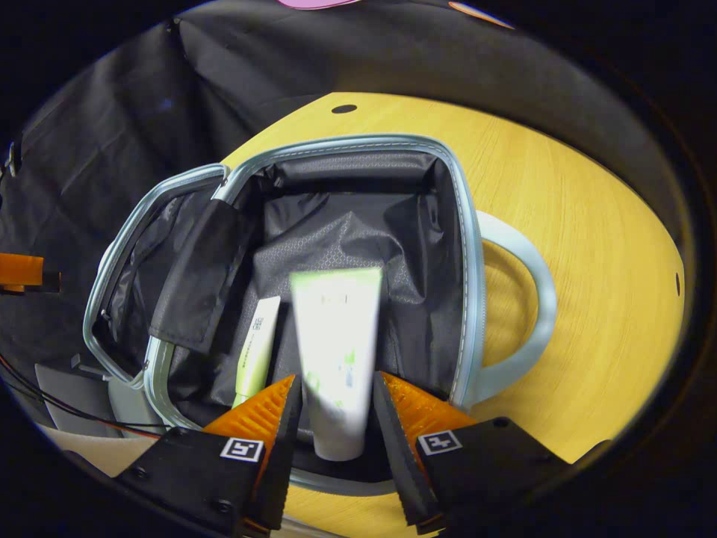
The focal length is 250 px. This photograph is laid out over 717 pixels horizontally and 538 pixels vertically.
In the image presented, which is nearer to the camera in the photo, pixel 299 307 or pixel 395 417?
pixel 395 417

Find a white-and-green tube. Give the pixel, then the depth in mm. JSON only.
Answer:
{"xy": [337, 350], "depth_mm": 124}

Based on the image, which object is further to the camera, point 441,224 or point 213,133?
point 213,133

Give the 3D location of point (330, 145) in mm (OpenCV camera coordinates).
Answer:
(-24, -141, 208)

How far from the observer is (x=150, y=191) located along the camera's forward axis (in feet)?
0.80

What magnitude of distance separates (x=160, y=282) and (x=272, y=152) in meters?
0.20

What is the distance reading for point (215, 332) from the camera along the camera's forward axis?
183 mm

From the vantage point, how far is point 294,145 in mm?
210

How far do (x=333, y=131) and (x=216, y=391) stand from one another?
488 millimetres

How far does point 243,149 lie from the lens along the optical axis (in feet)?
1.37

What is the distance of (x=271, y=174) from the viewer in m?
0.23

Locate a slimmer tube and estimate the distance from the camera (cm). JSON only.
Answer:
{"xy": [257, 348], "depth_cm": 17.0}

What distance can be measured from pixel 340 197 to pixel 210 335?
7.94 inches

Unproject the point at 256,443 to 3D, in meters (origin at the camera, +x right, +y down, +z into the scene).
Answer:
(-0.034, 0.071, 0.057)

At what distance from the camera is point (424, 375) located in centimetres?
14.4

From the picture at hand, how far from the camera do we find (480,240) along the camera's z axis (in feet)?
0.44

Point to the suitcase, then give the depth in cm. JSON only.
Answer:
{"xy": [332, 225], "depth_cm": 23.2}

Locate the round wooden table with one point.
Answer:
(585, 247)

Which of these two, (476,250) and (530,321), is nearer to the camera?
(476,250)

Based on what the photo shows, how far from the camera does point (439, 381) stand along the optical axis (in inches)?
4.91

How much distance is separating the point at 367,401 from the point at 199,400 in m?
0.16
